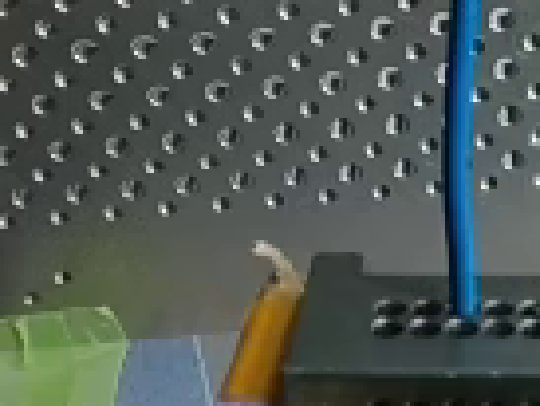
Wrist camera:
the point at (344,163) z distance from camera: 0.435 metres
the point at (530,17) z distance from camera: 0.385 metres
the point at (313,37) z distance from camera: 0.403 metres
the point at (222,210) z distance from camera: 0.457 metres
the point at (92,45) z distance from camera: 0.417 metres
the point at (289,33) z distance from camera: 0.401 metres
